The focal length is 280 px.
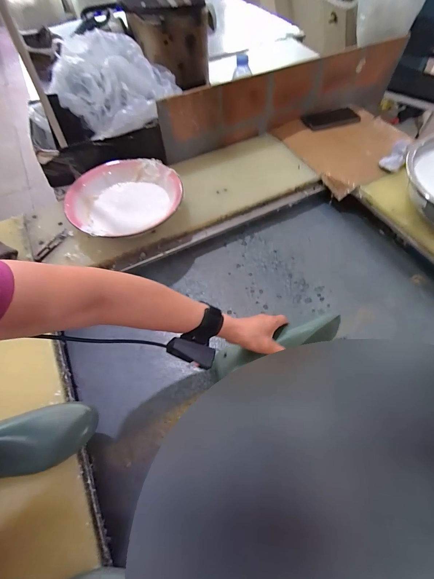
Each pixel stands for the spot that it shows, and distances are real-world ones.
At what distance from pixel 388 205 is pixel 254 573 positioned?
0.743 m

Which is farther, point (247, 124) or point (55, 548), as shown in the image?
point (247, 124)

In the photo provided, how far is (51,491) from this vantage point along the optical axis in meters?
0.405

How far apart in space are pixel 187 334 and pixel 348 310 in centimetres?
37.1

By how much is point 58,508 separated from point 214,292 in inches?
17.62

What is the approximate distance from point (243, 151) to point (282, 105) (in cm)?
17.1

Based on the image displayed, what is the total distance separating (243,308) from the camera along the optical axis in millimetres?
626

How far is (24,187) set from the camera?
2.165 metres

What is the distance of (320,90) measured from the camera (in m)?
0.839

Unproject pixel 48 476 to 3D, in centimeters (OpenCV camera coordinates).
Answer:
(-24.5, 27.1, 41.4)

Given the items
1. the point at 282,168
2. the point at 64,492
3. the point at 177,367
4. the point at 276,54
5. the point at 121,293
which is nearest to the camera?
the point at 121,293

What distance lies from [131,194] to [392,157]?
26.18 inches

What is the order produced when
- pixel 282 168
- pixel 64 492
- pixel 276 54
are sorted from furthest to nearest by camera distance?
pixel 276 54
pixel 282 168
pixel 64 492

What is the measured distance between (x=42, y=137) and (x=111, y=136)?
0.727 feet

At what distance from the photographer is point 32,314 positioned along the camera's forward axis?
0.909ft

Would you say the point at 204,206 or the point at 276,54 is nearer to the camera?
the point at 204,206

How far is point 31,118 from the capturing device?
721 mm

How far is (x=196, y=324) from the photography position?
0.425m

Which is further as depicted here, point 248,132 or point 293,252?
point 248,132

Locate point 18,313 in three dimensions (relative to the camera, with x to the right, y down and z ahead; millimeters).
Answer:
(-186, 22, 268)

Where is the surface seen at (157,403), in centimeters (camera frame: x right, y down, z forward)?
(-10.9, 20.7, 51.8)

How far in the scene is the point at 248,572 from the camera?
16.57 inches

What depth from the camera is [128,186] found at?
0.699 meters
